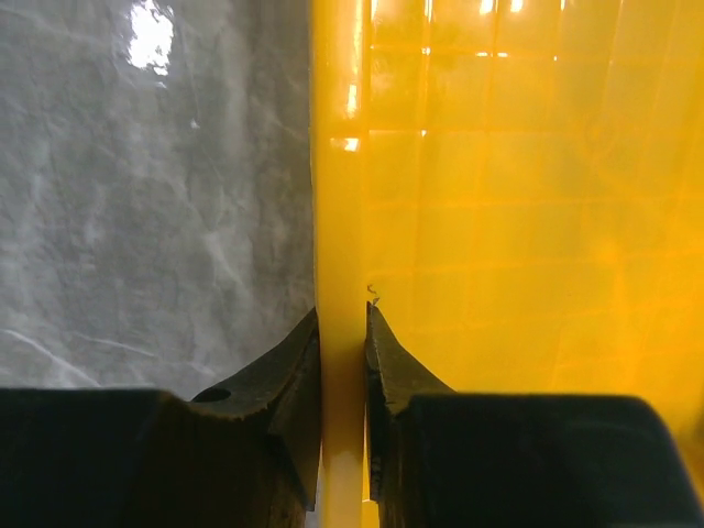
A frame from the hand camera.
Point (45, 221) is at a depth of 14.3 cm.
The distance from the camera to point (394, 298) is 18.0 cm.
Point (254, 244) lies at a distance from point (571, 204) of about 13.3 cm.
